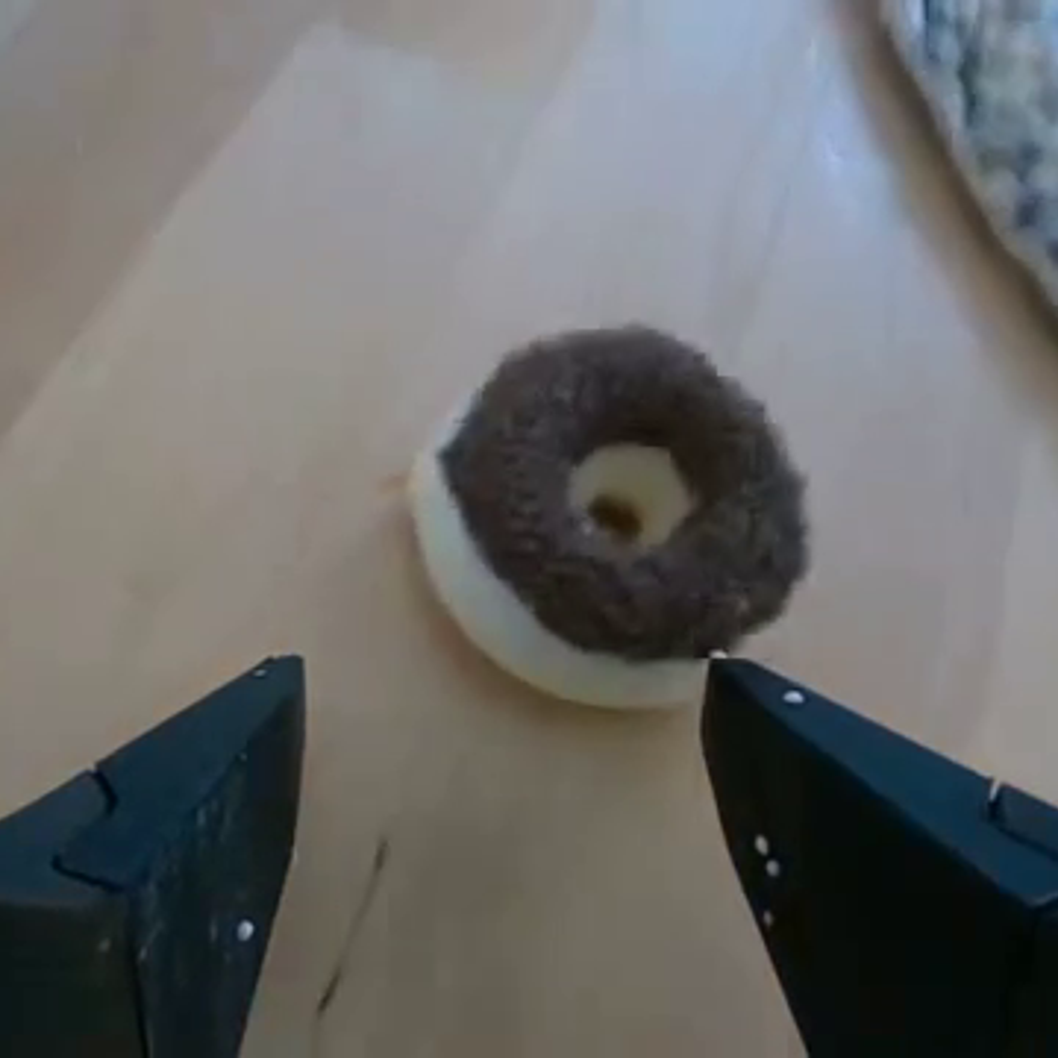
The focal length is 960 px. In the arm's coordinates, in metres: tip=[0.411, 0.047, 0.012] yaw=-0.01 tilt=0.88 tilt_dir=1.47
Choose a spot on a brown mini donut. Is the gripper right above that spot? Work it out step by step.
Brown mini donut: at (618, 551)
Where the gripper would land: (459, 753)
Error right in the picture ≈ 0.016 m
Error up in the picture ≈ 0.018 m
Picture right, in the arm's axes = (cos(yaw), sin(yaw)) = (cos(-0.01), sin(-0.01)) = (1.000, -0.010)
Picture up, in the arm's axes = (-sin(yaw), cos(yaw)) = (0.010, 1.000)
Move = error right * picture right + error up * picture up = 0.016 * (1.000, -0.010) + 0.018 * (0.010, 1.000) = (0.016, 0.018) m
Goal = tip + move = (0.411, 0.047) + (0.016, 0.018) = (0.427, 0.065) m
Length of the move = sqrt(0.016^2 + 0.018^2) = 0.024 m
Lined up (within 0.02 m)? 0.024 >= 0.02, so no
